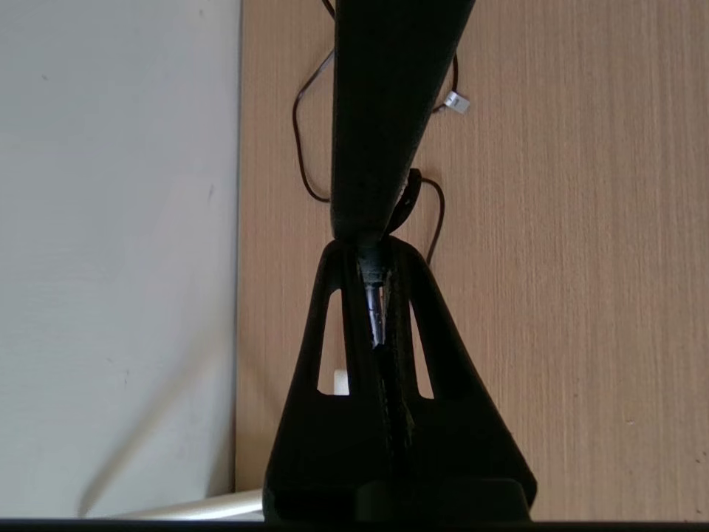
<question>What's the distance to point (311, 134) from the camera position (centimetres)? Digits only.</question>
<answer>41.4</answer>
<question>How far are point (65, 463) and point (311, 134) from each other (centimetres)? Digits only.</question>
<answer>30.8</answer>
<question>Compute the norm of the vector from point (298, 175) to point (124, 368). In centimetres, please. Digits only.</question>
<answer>20.9</answer>
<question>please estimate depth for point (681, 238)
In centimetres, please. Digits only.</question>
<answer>28.0</answer>
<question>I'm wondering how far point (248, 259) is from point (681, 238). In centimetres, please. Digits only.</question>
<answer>32.4</answer>
